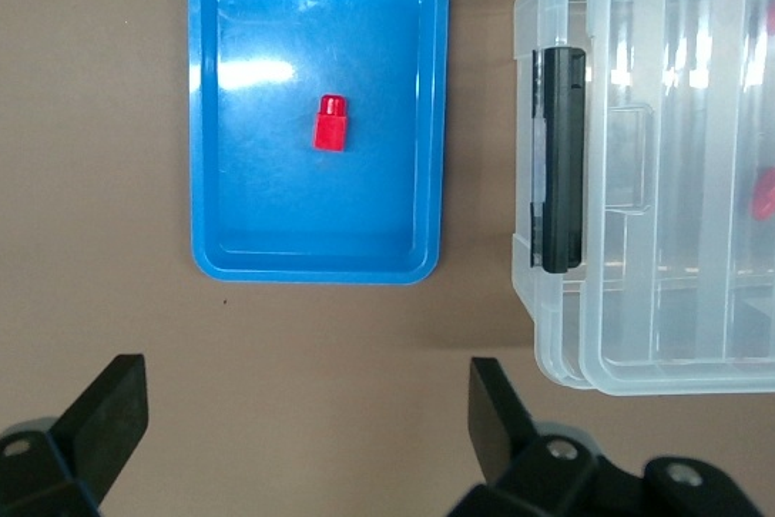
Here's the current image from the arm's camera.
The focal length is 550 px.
> If you stood in front of the camera facing into its lens, which hand would be on the side of the black clip: right or left?
A: right B: left
B
> Would a robot be mistaken if it reported that the red block @ [334, 123] appears left of the black clip in the camera image?
A: no B: yes
A
> To move the small blue tray @ [217, 118] farther from the frame's centre, would a right or left pan of the camera help?
A: right B: left
A
